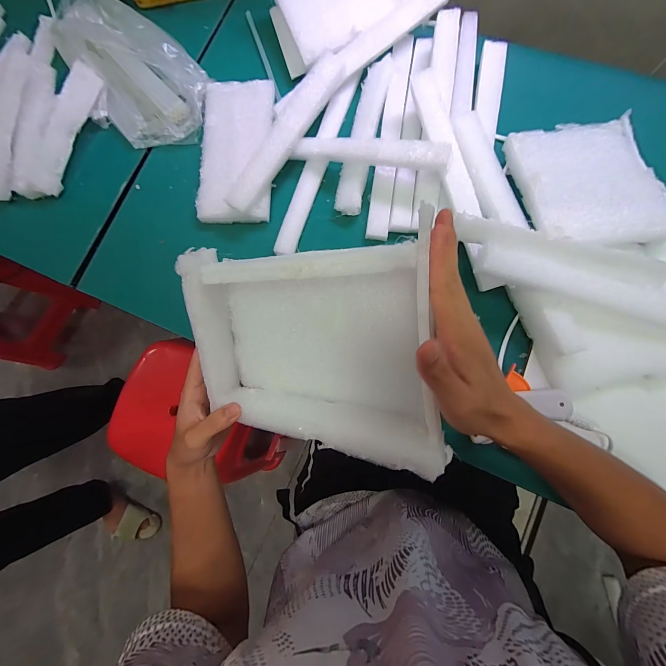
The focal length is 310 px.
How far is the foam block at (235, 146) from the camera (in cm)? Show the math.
Edge pixels: (237, 81), (231, 223)
True size ≈ 20.6 cm
Size in pixels = sqrt((237 - 231)^2 + (223 - 81)^2) = 142 px
Depth = focal length * true size / size in pixels = 310 * 20.6 / 142 = 45.0 cm
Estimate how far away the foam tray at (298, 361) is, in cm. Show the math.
Edge pixels: (190, 322), (431, 322)
True size ≈ 20.8 cm
Size in pixels = 431 - 190 = 241 px
Depth = focal length * true size / size in pixels = 310 * 20.8 / 241 = 26.8 cm
